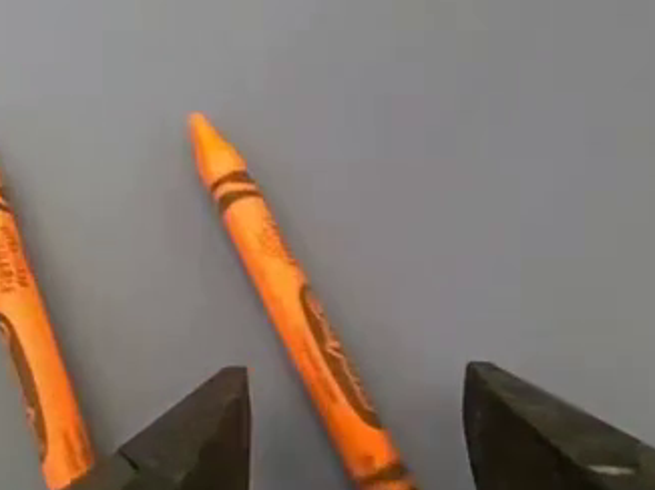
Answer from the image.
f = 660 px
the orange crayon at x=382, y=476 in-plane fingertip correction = right by 0 centimetres; down by 1 centimetre
